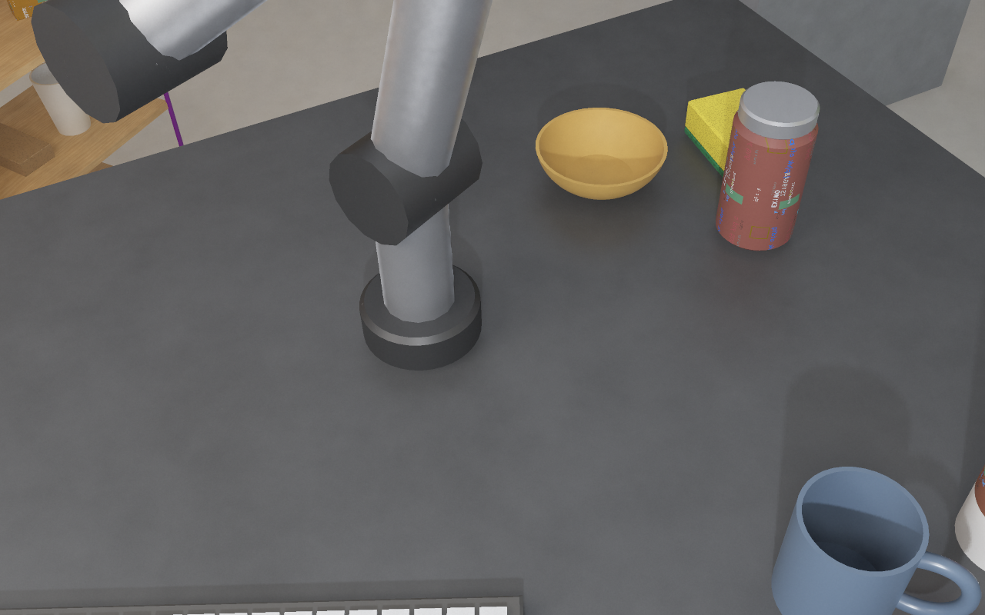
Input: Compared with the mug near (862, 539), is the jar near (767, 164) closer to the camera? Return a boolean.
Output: false
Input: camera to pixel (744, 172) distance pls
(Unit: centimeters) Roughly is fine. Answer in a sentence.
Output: Its depth is about 77 cm.
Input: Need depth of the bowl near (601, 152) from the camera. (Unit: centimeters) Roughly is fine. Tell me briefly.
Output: 92 cm.
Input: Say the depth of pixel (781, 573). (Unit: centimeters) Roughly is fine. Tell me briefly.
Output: Around 59 cm.
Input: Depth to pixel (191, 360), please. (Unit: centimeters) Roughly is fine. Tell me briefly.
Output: About 76 cm from the camera.
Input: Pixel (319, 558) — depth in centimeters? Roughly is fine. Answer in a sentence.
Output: Pixel (319, 558) sits about 64 cm away.
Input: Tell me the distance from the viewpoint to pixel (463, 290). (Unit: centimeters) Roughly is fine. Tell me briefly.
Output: Roughly 75 cm.
